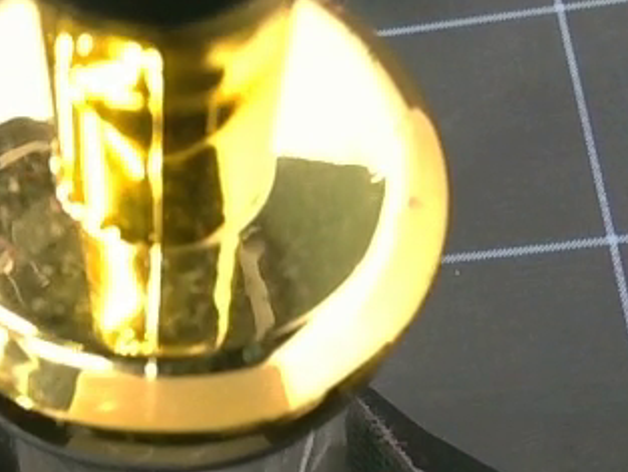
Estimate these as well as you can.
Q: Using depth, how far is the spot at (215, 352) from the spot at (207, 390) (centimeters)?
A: They're about 0.4 cm apart.
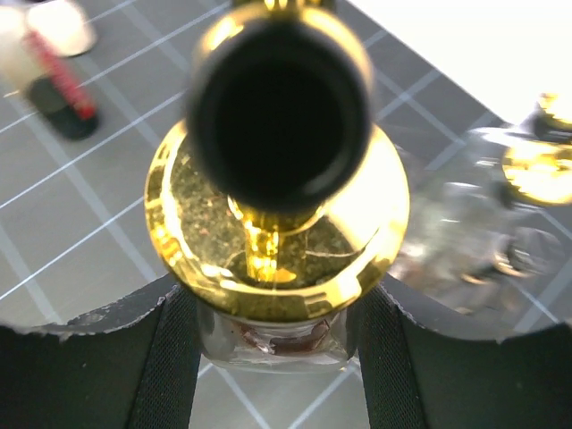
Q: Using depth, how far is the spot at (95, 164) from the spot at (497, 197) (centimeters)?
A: They're about 45.9 cm apart.
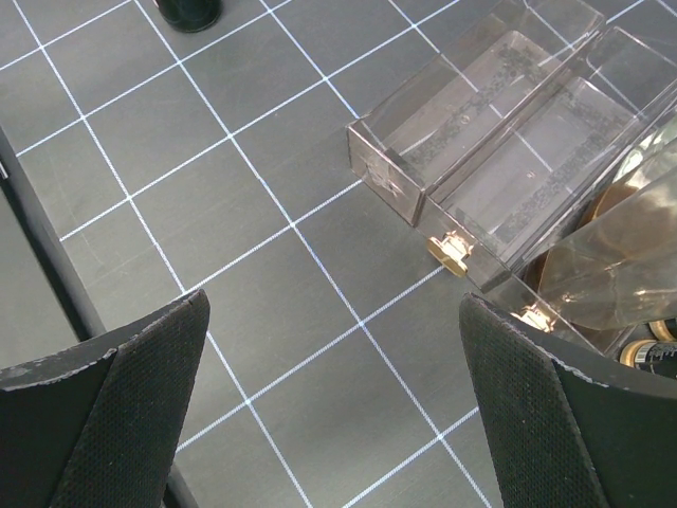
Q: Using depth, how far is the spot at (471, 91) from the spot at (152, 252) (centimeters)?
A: They're about 32.8 cm apart.
